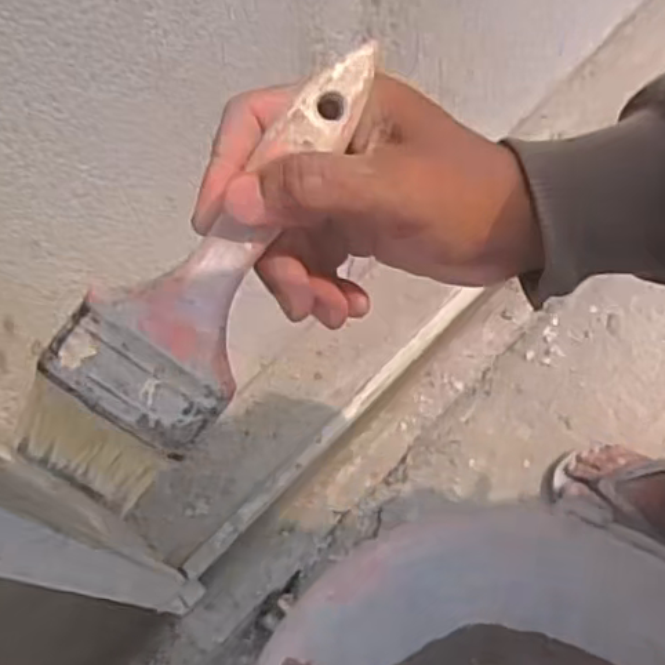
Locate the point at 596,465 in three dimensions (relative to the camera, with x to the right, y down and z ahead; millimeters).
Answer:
(318, 160, 994)

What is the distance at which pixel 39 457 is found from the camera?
303 mm

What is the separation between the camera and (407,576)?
378mm

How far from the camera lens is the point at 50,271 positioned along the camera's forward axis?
1.449 ft

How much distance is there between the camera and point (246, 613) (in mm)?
934

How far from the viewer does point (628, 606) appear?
373 mm

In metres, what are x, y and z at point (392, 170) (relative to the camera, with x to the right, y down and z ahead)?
(0.019, -0.052, 0.268)

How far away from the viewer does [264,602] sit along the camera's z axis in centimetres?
93.4

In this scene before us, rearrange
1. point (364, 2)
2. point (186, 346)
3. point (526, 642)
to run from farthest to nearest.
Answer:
1. point (364, 2)
2. point (526, 642)
3. point (186, 346)

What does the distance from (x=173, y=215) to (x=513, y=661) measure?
30.9cm

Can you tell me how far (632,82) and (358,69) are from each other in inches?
30.12

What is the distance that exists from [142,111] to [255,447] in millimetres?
437

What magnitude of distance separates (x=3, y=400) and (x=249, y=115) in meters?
0.281

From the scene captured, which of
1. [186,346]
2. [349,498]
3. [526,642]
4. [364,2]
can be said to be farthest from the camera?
[349,498]

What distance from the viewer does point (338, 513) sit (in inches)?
37.98

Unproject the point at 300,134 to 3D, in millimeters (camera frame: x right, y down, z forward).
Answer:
(-11, -65, 277)

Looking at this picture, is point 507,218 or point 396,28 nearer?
point 507,218

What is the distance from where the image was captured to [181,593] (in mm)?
745

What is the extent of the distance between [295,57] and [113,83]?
13.7 centimetres

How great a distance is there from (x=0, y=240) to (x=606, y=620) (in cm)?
33.2

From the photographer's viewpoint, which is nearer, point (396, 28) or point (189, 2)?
point (189, 2)

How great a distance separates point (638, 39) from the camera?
0.948 m
